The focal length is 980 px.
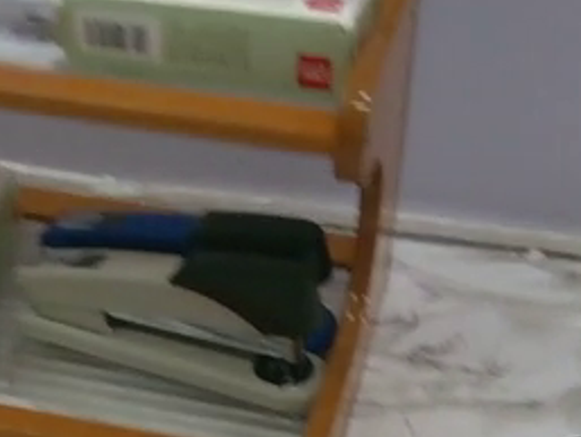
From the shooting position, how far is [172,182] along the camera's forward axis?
0.618 m

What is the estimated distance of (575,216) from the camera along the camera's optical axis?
0.589 m

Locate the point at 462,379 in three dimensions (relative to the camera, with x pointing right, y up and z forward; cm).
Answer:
(8.5, -7.9, 47.5)

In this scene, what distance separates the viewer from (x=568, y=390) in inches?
18.52

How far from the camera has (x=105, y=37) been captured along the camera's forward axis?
378 millimetres

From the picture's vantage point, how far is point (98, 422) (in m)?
0.409

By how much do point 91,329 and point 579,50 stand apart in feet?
0.973

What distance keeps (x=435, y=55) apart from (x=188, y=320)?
0.221 m

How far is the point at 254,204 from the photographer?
1.977 ft

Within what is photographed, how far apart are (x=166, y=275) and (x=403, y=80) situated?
0.432ft

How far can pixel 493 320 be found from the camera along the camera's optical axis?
0.517 meters

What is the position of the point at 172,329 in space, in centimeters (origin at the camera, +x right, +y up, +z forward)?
(-5.3, -5.1, 44.5)

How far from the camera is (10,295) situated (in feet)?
1.633

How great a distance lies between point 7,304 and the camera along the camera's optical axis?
0.494 metres

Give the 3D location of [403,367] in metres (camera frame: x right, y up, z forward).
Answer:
(0.056, -0.074, 0.480)

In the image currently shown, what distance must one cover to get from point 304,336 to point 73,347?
116 mm
